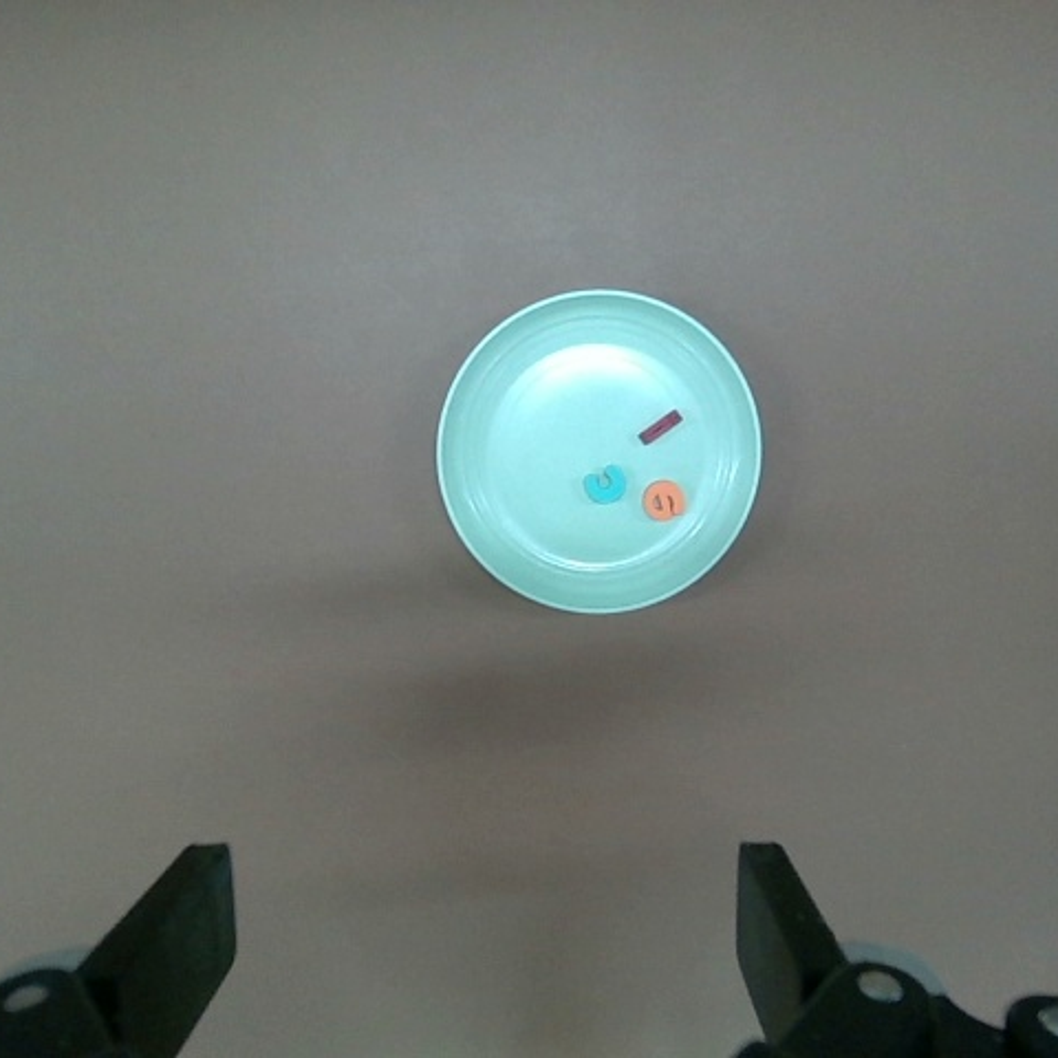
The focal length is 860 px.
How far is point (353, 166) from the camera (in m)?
0.516
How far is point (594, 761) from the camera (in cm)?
58.3
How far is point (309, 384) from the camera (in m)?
0.539
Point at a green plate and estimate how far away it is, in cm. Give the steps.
Pixel: (536, 510)
Edges: (437, 452), (763, 452)
Size in the image = 763 − 437 = 326 px
True size ≈ 20.0 cm
Distance from the camera = focal length × true size ÷ size in the image = 860 × 20.0 ÷ 326 = 52.8 cm
